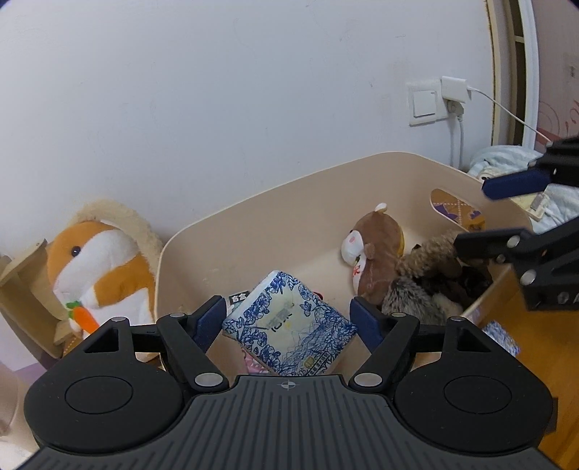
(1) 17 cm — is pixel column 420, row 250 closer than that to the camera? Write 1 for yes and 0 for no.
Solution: 0
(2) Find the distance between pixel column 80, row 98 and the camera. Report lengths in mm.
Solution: Depth: 229 mm.
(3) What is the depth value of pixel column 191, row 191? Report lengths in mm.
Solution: 362 mm from the camera.
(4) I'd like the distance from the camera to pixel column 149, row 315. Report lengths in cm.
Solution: The depth is 21.9 cm.
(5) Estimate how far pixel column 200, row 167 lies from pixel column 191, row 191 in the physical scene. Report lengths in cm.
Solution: Just about 3.6 cm.
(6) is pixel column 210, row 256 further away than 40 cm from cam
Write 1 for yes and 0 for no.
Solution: 0
